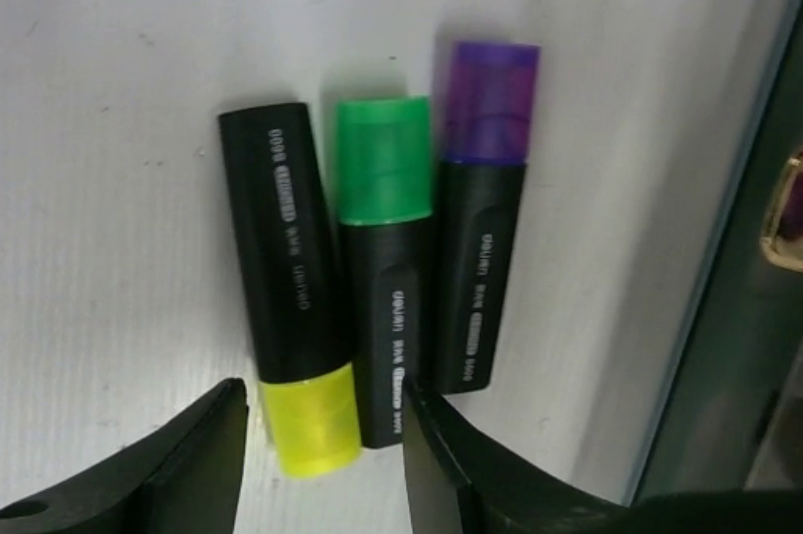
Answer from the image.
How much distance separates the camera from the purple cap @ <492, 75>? 16.4 centimetres
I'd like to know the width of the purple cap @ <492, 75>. 2.4 centimetres
